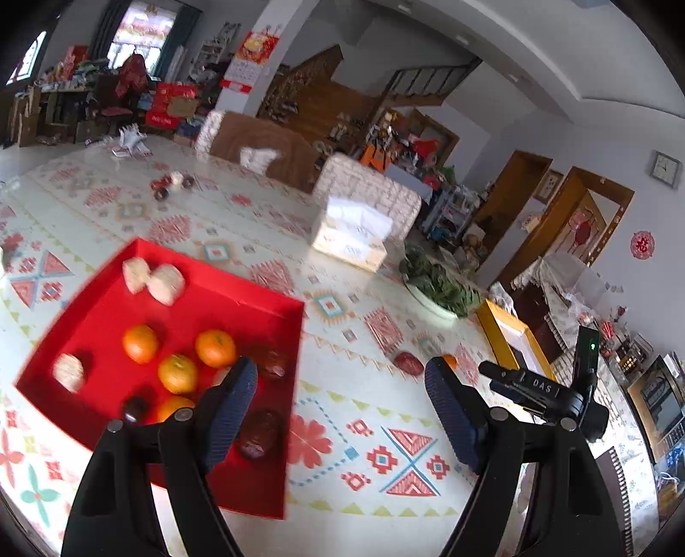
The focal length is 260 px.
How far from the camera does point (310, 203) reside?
665 millimetres

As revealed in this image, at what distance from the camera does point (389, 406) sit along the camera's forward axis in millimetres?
284

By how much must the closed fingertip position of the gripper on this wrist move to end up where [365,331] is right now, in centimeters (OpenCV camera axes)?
(3.4, 2.6, 24.1)

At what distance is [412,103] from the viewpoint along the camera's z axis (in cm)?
369.7

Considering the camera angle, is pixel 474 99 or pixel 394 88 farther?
pixel 394 88

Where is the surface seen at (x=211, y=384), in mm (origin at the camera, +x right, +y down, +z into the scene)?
(-117, 87, 206)

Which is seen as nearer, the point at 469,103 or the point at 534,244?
the point at 534,244

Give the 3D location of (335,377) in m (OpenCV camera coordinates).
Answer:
(-0.006, 0.100, 0.286)

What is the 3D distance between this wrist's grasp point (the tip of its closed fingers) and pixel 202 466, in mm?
87

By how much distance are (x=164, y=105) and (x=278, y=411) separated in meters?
2.85

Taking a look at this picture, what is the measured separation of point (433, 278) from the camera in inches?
20.50

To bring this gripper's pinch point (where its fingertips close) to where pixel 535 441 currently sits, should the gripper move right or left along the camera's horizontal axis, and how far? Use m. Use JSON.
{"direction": "right", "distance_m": 0.064}

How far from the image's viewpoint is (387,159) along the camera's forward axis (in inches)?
101.66

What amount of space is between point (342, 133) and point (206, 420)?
11.953ft

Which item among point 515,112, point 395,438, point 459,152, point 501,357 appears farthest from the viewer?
point 459,152

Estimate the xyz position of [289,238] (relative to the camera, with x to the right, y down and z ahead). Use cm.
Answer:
(-9.6, -9.2, 47.3)

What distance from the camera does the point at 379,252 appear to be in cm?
49.1

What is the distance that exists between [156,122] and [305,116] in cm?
210.1

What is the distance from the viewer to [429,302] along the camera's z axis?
50.3cm

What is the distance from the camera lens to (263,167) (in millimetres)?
841

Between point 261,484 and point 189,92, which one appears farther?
point 189,92

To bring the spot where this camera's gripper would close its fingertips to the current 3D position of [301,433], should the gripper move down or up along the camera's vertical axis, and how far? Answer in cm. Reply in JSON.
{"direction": "down", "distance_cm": 9.8}

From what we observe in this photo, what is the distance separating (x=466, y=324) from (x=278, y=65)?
2.85 m

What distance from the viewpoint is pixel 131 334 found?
6.71 inches

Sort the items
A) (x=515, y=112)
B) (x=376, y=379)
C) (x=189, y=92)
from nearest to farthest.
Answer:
(x=376, y=379) → (x=189, y=92) → (x=515, y=112)

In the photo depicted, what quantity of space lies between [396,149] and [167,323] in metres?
3.07

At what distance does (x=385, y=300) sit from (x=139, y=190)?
1.680 feet
